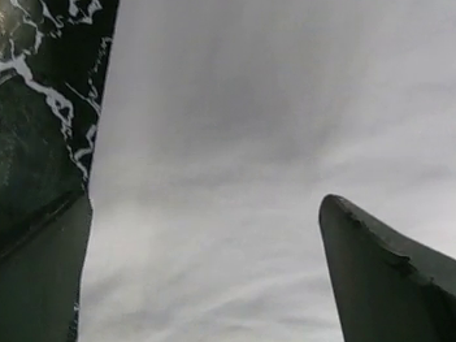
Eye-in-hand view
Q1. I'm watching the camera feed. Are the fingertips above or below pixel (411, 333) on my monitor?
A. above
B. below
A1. A

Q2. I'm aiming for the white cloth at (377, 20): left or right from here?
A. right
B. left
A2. A

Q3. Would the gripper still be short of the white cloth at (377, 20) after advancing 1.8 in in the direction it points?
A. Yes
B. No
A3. B

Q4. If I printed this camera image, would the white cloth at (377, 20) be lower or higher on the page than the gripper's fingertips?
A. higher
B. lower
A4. A

